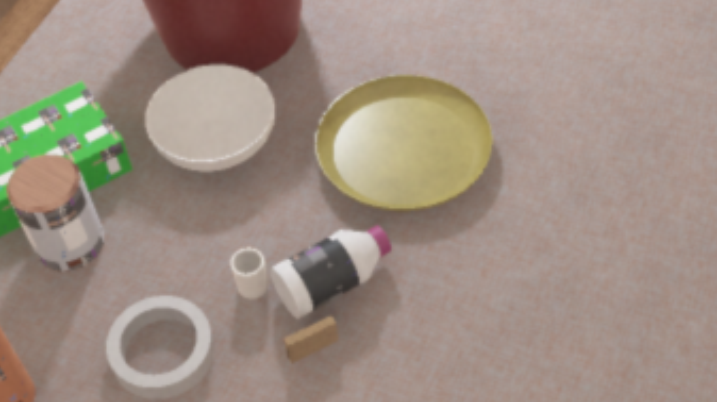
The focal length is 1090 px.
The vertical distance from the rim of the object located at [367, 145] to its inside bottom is 0.017 m.
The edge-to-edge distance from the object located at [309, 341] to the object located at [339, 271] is 0.021 m.
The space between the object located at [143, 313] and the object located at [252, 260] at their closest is 0.047 m.
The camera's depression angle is 52 degrees.
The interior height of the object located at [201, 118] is 0.046 m.
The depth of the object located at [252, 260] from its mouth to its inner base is 0.040 m.
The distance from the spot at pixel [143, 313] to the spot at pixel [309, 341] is 0.171 m.
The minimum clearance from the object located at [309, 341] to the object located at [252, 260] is 0.075 m.
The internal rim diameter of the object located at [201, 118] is 0.138 m.
